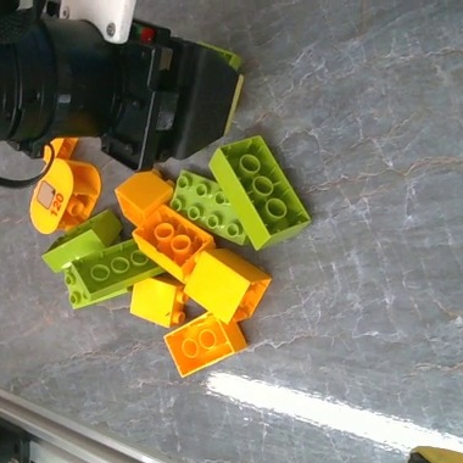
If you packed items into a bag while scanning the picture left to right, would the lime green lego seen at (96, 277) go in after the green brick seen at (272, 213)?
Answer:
No.
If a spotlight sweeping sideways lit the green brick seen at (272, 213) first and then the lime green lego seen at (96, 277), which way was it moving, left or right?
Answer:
Left.
